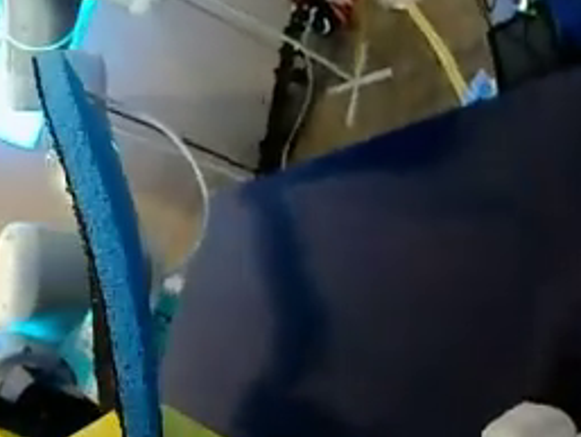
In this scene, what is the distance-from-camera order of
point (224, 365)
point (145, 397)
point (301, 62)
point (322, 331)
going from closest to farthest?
point (145, 397) < point (322, 331) < point (224, 365) < point (301, 62)

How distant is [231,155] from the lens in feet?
8.25

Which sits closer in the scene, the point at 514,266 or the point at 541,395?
the point at 541,395

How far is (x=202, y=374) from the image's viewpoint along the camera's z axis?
2.804 ft

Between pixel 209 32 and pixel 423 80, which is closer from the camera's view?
pixel 423 80

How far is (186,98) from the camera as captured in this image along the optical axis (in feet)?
7.81

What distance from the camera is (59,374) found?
1.150 ft

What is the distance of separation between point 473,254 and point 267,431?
37.7 cm

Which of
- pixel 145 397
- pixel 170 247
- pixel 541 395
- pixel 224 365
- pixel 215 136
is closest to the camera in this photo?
pixel 145 397

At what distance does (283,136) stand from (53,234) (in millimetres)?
2195

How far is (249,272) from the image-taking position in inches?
33.88

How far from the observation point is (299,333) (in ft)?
2.23

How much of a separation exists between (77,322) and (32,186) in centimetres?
166.9

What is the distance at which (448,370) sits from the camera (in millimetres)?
461

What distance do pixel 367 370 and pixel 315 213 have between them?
0.28 meters

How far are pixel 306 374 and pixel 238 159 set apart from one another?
2.00 metres

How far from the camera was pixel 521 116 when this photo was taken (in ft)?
1.60

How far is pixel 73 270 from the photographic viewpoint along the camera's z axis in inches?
16.74

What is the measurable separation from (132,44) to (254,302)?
188.4cm

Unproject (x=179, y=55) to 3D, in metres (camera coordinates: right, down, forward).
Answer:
(-0.550, -0.861, 2.371)

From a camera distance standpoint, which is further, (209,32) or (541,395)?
(209,32)

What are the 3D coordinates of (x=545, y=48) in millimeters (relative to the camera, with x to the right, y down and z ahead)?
(653, -394, 1001)

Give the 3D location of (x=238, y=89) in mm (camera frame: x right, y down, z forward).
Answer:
(-266, -708, 2568)
